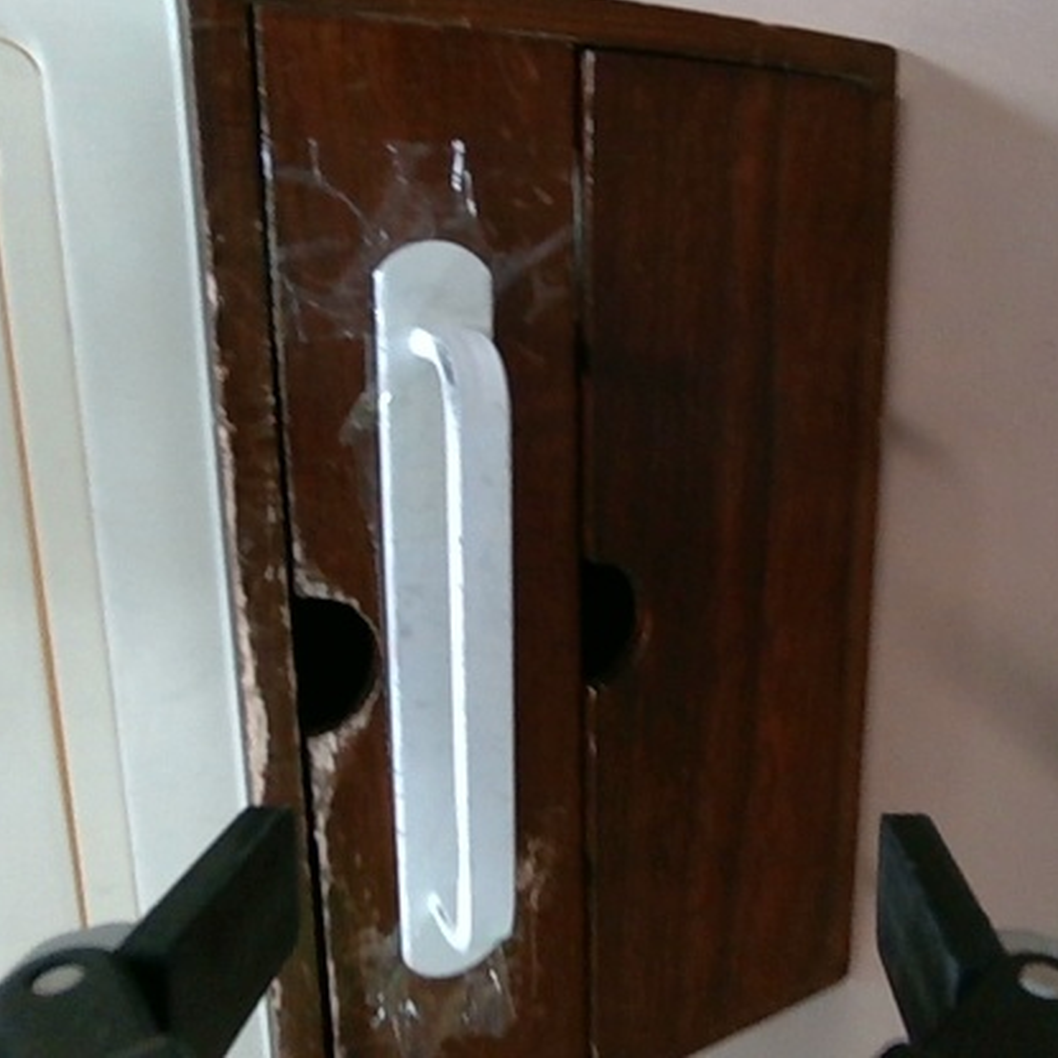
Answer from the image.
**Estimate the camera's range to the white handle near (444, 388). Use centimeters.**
About 23.0 cm.

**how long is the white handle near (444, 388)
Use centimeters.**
About 20.9 cm.

